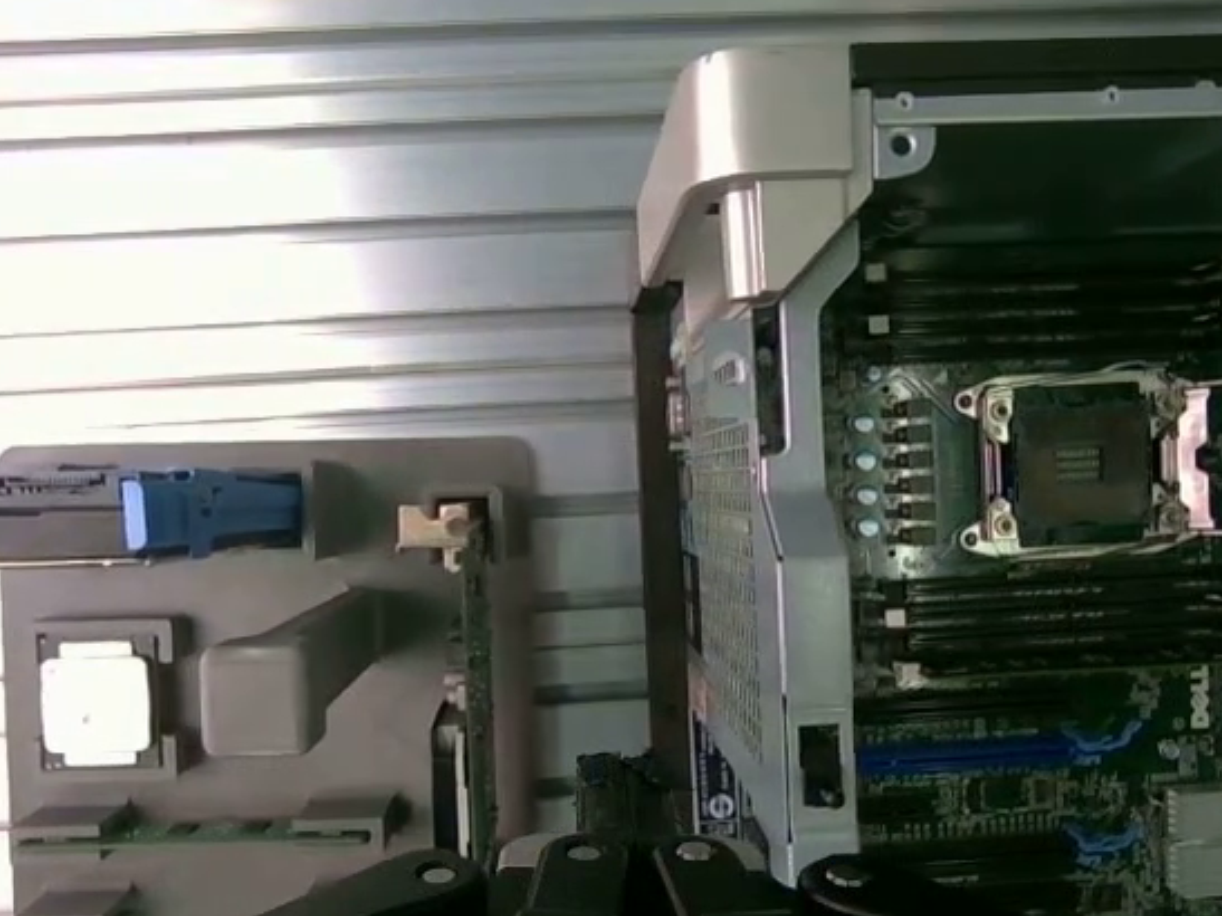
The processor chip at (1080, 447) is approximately 0.06 meters in width.
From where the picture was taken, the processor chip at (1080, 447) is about 0.36 meters away.
